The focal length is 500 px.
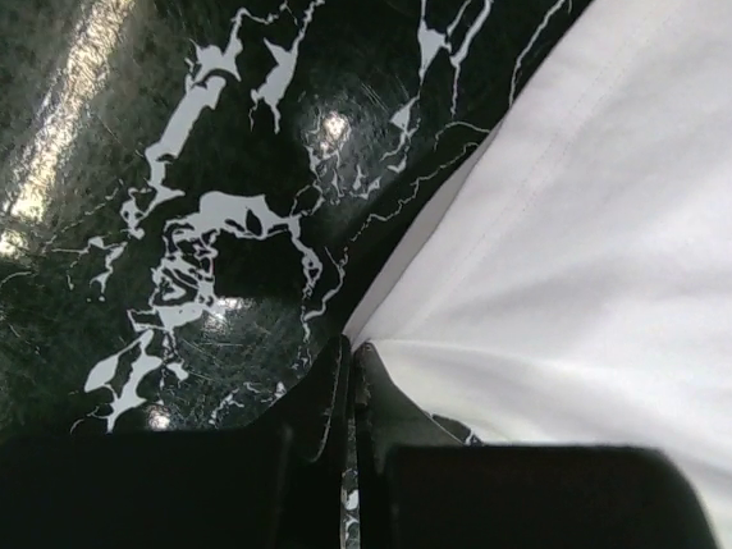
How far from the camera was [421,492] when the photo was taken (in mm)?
33

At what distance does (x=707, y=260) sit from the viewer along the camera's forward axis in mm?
182

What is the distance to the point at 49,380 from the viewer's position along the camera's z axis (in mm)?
152

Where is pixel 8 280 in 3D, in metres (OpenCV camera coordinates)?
(-0.100, 0.002, 0.136)

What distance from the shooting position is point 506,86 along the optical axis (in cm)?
14.8

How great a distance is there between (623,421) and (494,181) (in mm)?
122

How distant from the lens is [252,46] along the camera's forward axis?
12.7cm

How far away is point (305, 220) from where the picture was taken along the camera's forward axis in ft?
0.49

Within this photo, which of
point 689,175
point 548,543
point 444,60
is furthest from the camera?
point 689,175

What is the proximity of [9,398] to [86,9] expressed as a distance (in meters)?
0.12

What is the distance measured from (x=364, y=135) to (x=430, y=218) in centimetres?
3.3

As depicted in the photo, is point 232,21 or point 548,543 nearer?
point 548,543

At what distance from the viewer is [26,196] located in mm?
128

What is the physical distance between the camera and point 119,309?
148 mm

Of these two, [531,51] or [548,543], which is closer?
[548,543]

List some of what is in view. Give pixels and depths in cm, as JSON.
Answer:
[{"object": "soft white t-shirt", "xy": [614, 232], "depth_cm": 17.0}]

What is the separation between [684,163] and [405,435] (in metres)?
0.15

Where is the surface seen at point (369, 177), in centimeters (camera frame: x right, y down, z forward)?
(0.1, -2.9, 14.9)
